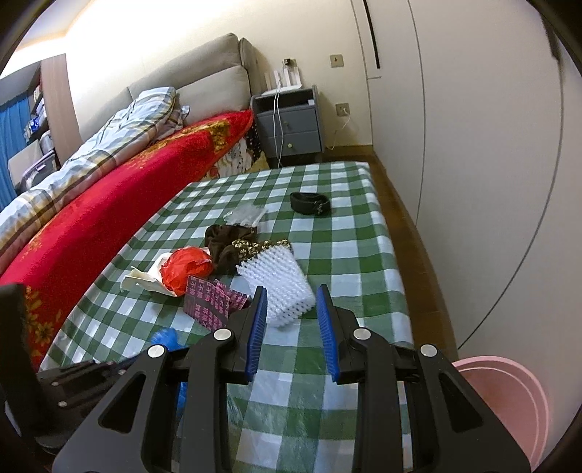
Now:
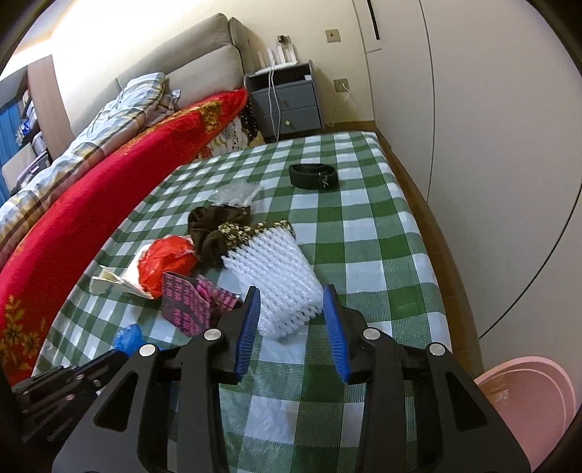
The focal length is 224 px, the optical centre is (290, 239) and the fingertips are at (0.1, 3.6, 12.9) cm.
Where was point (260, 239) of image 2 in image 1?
[266, 254]
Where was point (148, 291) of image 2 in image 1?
[172, 291]
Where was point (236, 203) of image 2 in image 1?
[246, 223]
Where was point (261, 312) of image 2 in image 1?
[267, 306]
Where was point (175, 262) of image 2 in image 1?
[196, 268]
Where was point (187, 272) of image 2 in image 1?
[205, 277]
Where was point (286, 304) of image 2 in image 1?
[286, 300]
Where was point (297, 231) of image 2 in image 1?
[295, 249]
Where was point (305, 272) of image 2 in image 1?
[300, 279]
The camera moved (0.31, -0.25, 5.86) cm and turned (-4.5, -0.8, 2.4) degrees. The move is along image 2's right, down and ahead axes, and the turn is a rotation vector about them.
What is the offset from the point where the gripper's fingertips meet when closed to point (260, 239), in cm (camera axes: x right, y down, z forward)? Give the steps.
In image 1: (266, 254)
Lens distortion: small
Without the rotation = (266, 254) rotated by (4.5, 0.8, -2.4) degrees = (269, 237)
Disparity in x = 269 − 260 = 9 px, too small to triangulate
Depth ≈ 19.4 cm
Right of the camera = (x − centre x) × depth ÷ focal length = (260 − 290) × 19.4 ÷ 224 = -2.6 cm
Down from the camera = (y − centre y) × depth ÷ focal length = (239 − 239) × 19.4 ÷ 224 = 0.0 cm
Offset = (right, down, depth) − fingertips = (-2.6, 0.0, 19.4) − (0.1, 3.6, 12.9) = (-2.7, -3.6, 6.5) cm
Is that point where the fingertips would close? no
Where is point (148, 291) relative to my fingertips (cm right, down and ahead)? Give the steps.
In image 1: (172, 291)
Lens distortion: too large to triangulate
Depth ≈ 17.5 cm
Right of the camera ≈ -13.4 cm
Down from the camera ≈ 4.9 cm
Offset = (right, down, depth) − fingertips = (-13.4, 4.9, 17.5) − (0.1, 3.6, 12.9) = (-13.5, 1.3, 4.6) cm
Is that point where the fingertips would close? no
